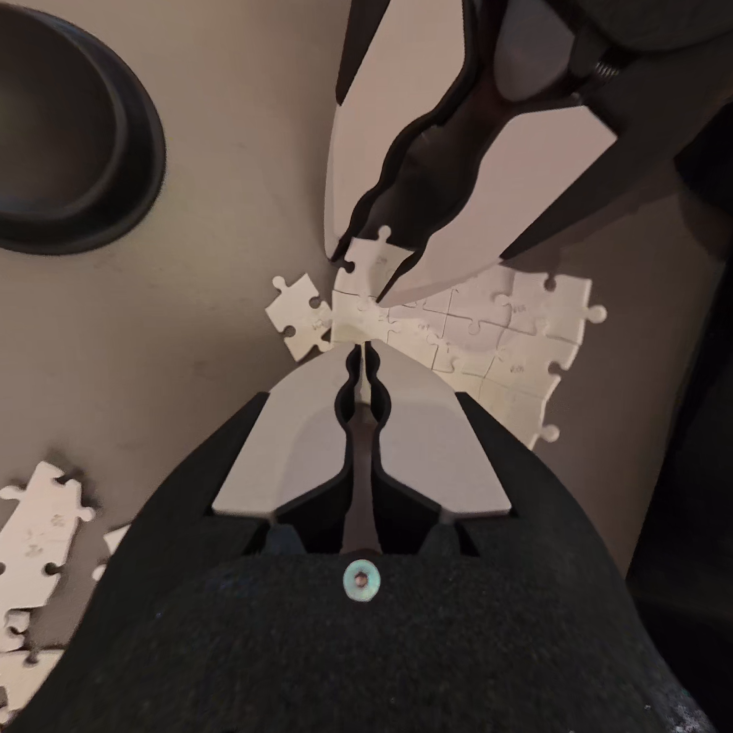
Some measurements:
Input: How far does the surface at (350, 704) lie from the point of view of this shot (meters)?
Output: About 0.038 meters
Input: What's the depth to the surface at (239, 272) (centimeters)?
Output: About 14.0 centimeters
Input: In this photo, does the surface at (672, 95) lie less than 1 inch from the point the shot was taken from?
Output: No
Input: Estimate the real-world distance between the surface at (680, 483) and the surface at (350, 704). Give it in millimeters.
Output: About 237 millimeters
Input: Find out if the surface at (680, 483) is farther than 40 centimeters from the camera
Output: No
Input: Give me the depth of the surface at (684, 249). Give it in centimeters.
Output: About 18.7 centimeters
